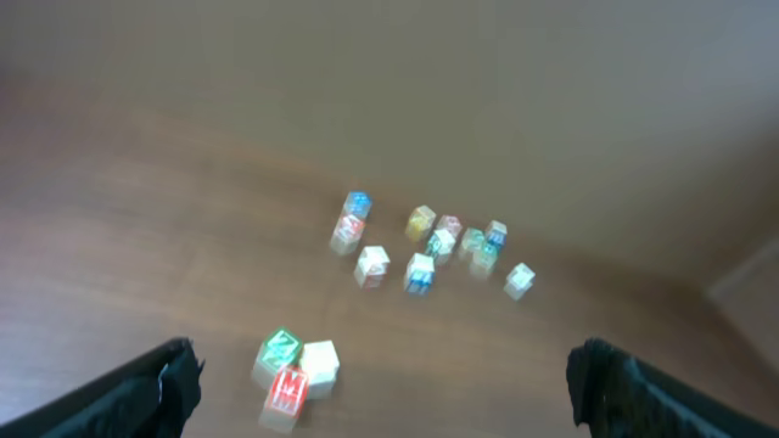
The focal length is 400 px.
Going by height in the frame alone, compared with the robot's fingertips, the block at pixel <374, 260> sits higher.
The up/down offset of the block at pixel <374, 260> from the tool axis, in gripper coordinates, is 0.21 m down.
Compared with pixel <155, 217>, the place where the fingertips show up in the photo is lower.
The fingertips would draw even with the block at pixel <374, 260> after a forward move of 0.37 m.
